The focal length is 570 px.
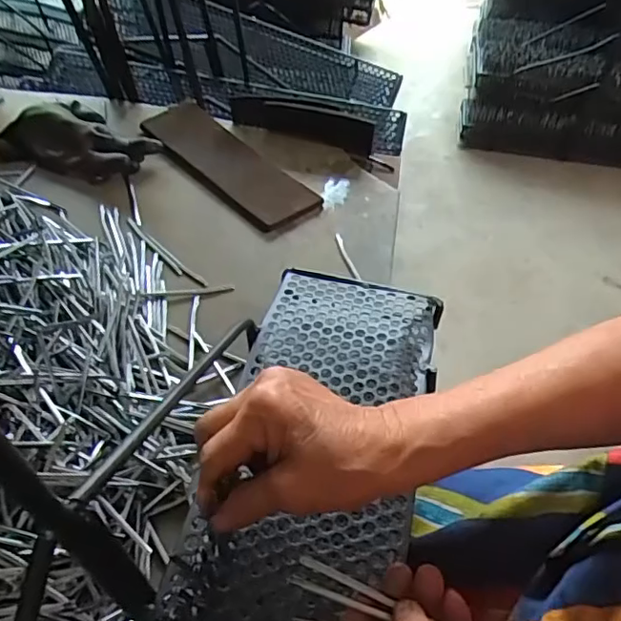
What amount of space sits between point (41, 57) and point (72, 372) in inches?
52.40

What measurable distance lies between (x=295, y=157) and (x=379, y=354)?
36.9cm

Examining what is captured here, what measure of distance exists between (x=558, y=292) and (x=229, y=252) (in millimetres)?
966

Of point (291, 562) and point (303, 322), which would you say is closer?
point (291, 562)

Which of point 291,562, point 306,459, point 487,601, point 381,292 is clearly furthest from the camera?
point 381,292

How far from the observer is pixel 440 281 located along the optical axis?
4.187 ft

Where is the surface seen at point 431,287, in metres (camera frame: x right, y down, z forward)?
(0.269, -0.051, 1.263)

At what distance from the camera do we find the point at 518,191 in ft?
5.122

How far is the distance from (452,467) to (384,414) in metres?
0.046

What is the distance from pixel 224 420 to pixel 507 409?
155 mm

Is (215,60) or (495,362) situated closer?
(215,60)

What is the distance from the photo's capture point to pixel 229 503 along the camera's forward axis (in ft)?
1.011

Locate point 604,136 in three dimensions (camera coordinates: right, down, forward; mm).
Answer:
(812, -480, 1573)

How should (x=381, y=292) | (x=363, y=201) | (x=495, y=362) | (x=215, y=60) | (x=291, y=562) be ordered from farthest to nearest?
(x=495, y=362) > (x=215, y=60) > (x=363, y=201) > (x=381, y=292) > (x=291, y=562)

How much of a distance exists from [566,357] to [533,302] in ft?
3.387

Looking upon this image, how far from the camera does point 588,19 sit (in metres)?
1.524

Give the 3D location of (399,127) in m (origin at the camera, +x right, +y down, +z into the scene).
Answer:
(0.149, -0.308, 0.958)

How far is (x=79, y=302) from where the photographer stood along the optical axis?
547 millimetres

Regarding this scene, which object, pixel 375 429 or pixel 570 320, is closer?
pixel 375 429

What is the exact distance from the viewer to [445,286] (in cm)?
127.1

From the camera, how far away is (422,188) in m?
1.491

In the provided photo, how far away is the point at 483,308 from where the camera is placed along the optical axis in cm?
124.7

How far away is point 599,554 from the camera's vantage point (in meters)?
0.356
